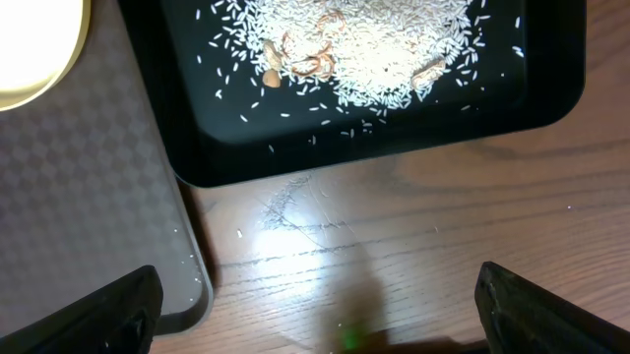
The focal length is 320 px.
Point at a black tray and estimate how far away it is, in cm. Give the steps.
Position in the image: (157, 108)
Endpoints: (148, 93), (581, 93)
Span in the image = 581 - 148 = 433 px
Physical span ≈ 28.4 cm
Distance from the camera = focal length * physical span / span in the image = 320 * 28.4 / 433 = 21.0 cm
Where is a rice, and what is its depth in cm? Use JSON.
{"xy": [374, 49], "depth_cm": 22.8}
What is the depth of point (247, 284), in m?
0.29
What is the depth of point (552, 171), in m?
0.25
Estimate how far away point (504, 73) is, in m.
0.23
